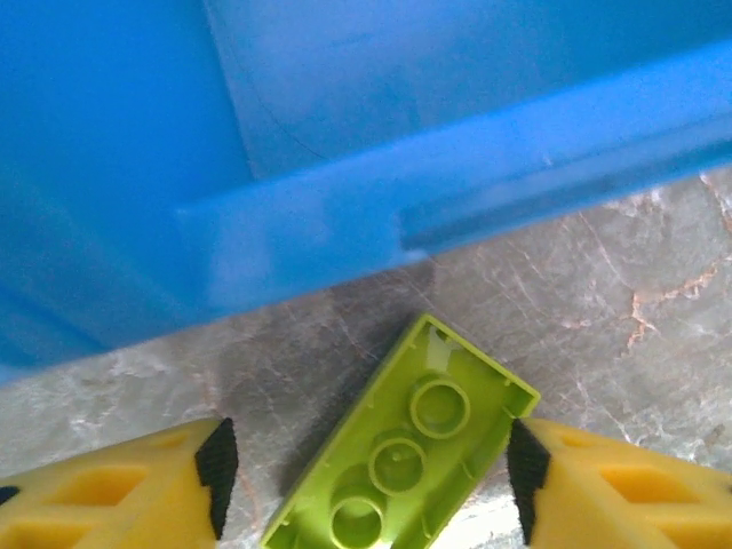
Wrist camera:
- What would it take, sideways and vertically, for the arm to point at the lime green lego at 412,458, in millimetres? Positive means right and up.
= (+9, -11)
